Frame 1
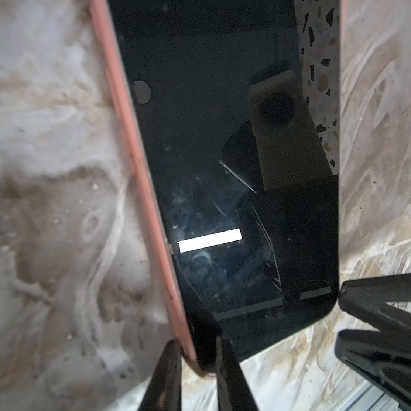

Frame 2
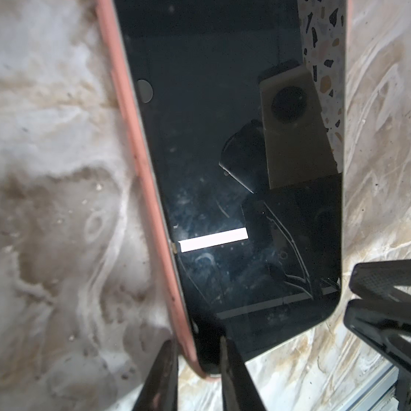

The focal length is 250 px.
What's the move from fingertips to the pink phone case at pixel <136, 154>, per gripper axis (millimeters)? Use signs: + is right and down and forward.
[-18, -70, 11]
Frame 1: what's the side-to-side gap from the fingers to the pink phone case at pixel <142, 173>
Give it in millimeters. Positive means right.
-16
